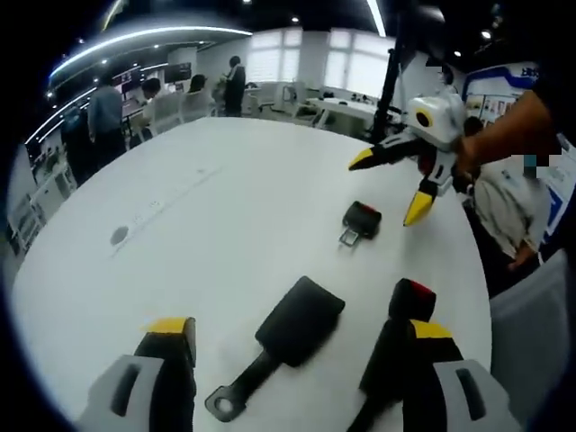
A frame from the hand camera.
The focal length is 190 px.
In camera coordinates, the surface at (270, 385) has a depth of 13 cm.
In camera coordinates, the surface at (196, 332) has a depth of 15 cm.
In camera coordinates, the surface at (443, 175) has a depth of 19 cm.
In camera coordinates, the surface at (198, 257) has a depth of 21 cm.
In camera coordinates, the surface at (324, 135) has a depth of 62 cm.
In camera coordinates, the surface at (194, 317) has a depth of 16 cm.
